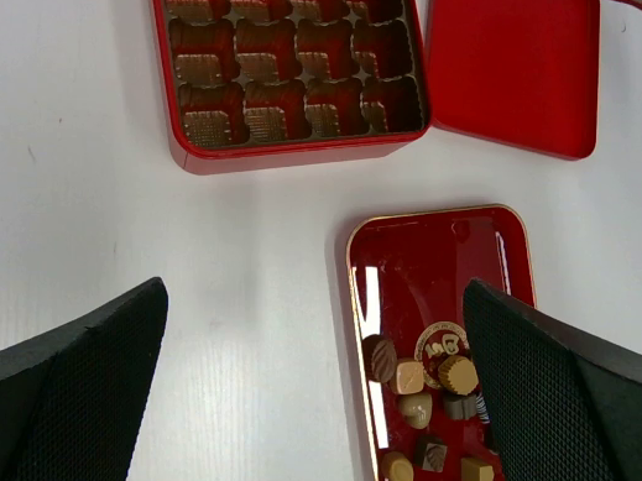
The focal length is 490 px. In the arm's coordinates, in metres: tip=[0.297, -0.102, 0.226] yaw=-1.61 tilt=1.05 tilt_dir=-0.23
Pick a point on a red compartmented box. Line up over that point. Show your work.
Red compartmented box: pixel (285, 48)
Spot straight below the gripper: (224, 298)
Gap right in the picture ≈ 0.037 m
Gap up in the picture ≈ 0.183 m
Picture right, in the arm's axes = (cos(yaw), sin(yaw)) = (cos(-1.61), sin(-1.61)) = (-0.039, -0.999)
Picture up, in the arm's axes = (-sin(yaw), cos(yaw)) = (0.999, -0.039)
Move = gap right × picture right + gap up × picture up = 0.037 × (-0.039, -0.999) + 0.183 × (0.999, -0.039) = (0.181, -0.044) m
New position = tip + move = (0.297, -0.102) + (0.181, -0.044) = (0.478, -0.146) m
Distance to move = √(0.181² + (-0.044)²) = 0.186 m
Lined up to begin with (within 0.02 m)? 0.186 ≥ 0.02, so no
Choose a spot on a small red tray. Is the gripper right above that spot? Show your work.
Small red tray: pixel (423, 250)
Spot straight below the gripper: (224, 298)
Gap right in the picture ≈ 0.161 m
Gap up in the picture ≈ 0.038 m
Picture right, in the arm's axes = (cos(yaw), sin(yaw)) = (cos(-1.61), sin(-1.61)) = (-0.039, -0.999)
Picture up, in the arm's axes = (-sin(yaw), cos(yaw)) = (0.999, -0.039)
Move = gap right × picture right + gap up × picture up = 0.161 × (-0.039, -0.999) + 0.038 × (0.999, -0.039) = (0.032, -0.162) m
New position = tip + move = (0.297, -0.102) + (0.032, -0.162) = (0.329, -0.264) m
Distance to move = √(0.032² + (-0.162)²) = 0.165 m
Lined up (within 0.02 m)? 0.165 ≥ 0.02, so no
